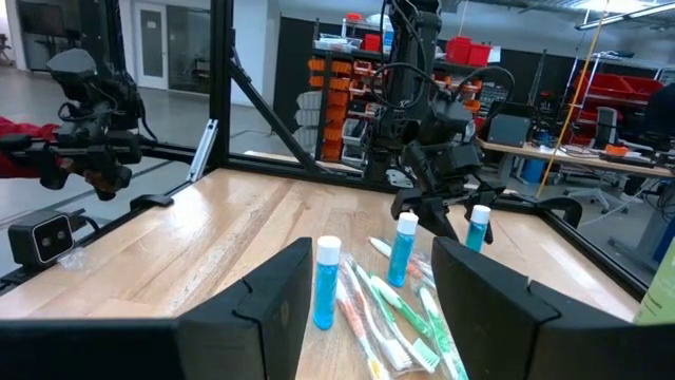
Q: Is pulling the white lid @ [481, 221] to the left in the photo a way to move it away from the white cap @ [329, 242]?
(1) yes
(2) no
A: 2
Q: After the white lid and the white cap @ [329, 242] trade places, the white cap @ [329, 242] ends up on which side of where it started in the image, left or right?
(1) left
(2) right
A: 2
